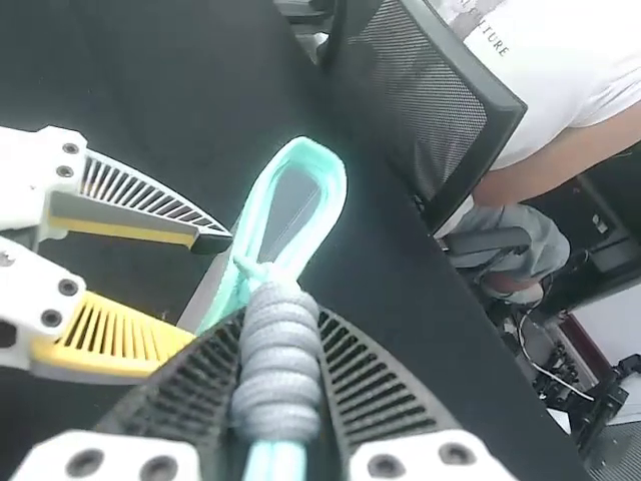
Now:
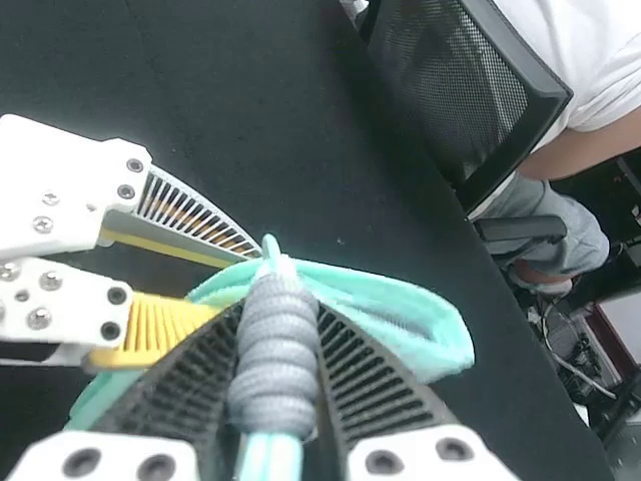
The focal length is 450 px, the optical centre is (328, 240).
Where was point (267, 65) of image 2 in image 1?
[225, 96]
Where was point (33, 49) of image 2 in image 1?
out of view
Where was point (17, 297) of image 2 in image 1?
out of view
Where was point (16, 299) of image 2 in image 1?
out of view
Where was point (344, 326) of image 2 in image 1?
on the gripper
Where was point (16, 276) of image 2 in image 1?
out of view
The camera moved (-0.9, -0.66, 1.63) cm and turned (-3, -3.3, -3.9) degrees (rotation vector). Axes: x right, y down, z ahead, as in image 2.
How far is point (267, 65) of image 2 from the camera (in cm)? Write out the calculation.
In image 1: (225, 96)
Lens distortion: small
With the camera's turn undone = (225, 96) rotated by (3, 3.3, 3.9) degrees = (261, 65)
Shift in x = 261 - 267 = -6 px, too small to triangulate
Estimated depth ≈ 49.2 cm
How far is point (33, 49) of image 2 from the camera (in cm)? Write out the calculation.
In image 1: out of view, so can't triangulate
Estimated depth ≈ 38.6 cm
